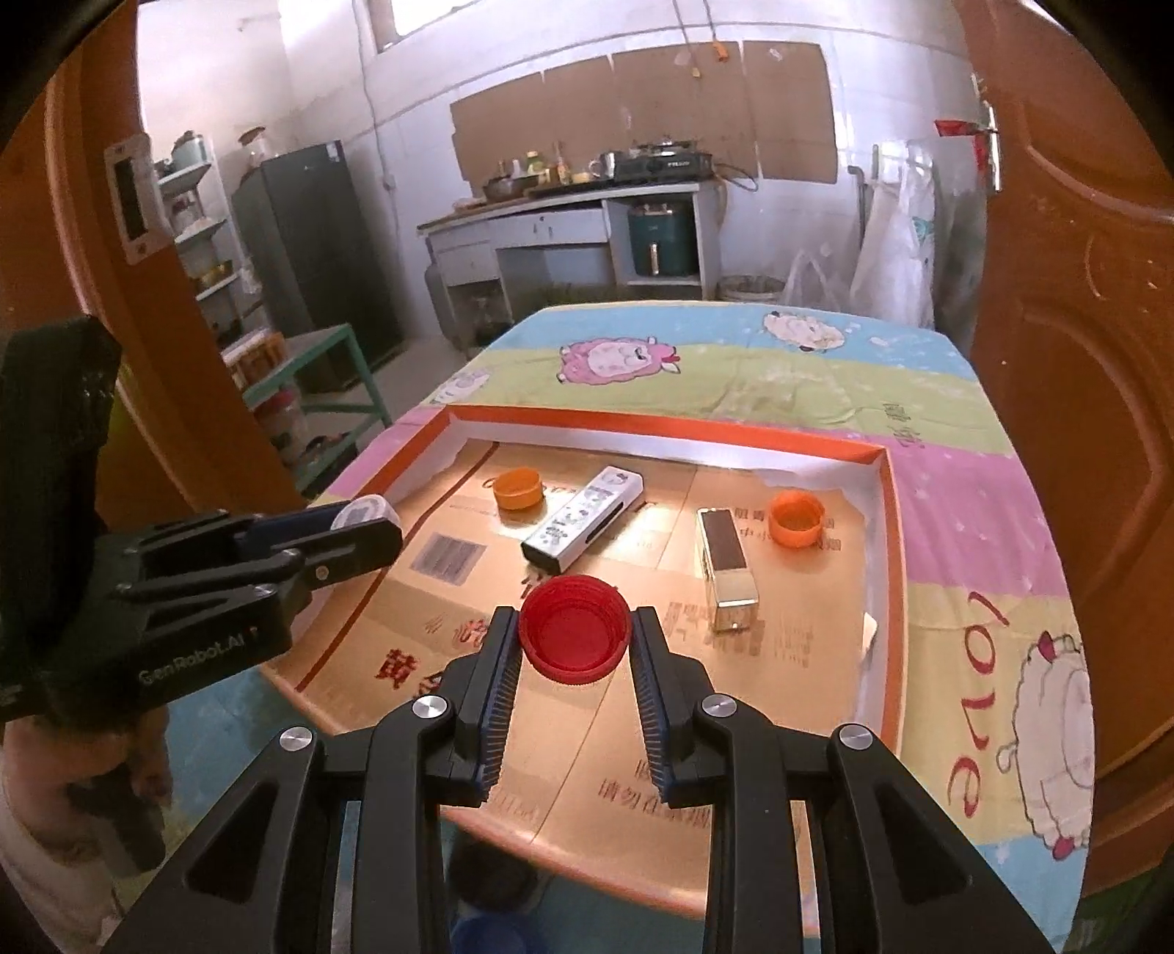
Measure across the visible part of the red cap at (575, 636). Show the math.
True span ≈ 2.9 cm
Edges: (575, 575), (575, 685)
Span in pixels = 685 - 575 = 110 px
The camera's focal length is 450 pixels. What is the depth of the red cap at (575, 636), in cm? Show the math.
Distance = focal length × true span / span in pixels = 450 × 2.9 / 110 = 11.9 cm
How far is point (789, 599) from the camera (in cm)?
18.7
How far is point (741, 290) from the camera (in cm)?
156.7
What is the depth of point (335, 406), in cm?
179.3
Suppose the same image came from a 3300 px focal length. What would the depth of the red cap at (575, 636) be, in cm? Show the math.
Distance = focal length × true span / span in pixels = 3300 × 2.9 / 110 = 87.0 cm
